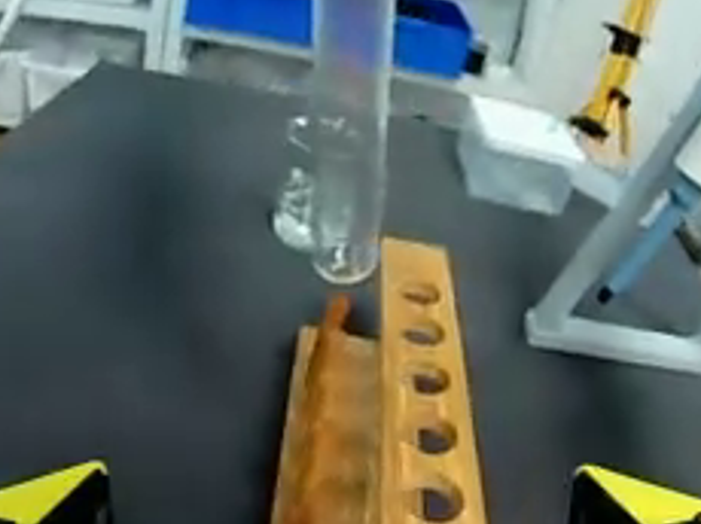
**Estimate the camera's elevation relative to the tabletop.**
251mm

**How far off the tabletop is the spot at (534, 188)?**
22mm

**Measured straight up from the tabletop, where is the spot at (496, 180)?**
21mm

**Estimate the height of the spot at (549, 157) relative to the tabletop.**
57mm

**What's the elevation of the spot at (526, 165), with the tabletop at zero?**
44mm

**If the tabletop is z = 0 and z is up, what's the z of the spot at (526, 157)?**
51mm

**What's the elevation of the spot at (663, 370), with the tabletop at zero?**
0mm

